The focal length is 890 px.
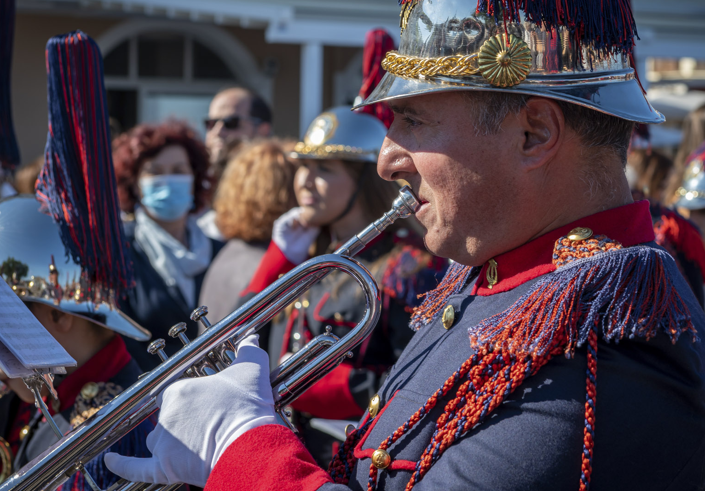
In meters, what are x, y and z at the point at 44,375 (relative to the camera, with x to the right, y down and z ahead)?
(-0.59, 0.25, 1.73)

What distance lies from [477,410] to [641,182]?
3.78 m

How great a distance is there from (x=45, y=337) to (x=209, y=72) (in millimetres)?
10158

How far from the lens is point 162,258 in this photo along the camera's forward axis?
515 cm

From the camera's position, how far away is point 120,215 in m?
2.50

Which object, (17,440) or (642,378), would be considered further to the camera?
(17,440)

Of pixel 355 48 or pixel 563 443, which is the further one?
pixel 355 48

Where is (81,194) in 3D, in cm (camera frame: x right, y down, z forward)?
(-75, -14, 247)

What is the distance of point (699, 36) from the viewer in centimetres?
1154

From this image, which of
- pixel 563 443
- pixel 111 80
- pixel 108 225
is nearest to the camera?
pixel 563 443

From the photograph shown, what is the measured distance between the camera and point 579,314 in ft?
4.60

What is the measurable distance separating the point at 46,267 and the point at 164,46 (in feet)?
30.8

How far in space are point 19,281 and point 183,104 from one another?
30.8 ft

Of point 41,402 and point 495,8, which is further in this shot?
point 41,402

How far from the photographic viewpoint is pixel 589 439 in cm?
131

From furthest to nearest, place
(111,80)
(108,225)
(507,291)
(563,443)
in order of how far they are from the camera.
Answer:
1. (111,80)
2. (108,225)
3. (507,291)
4. (563,443)

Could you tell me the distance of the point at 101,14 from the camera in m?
10.5

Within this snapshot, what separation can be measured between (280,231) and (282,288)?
93.3 inches

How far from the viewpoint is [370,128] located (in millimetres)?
3948

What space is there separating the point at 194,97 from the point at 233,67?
635 millimetres

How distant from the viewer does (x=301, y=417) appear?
3.69 metres

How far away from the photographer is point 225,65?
37.9ft

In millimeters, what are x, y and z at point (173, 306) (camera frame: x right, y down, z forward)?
(-855, 289, 4282)
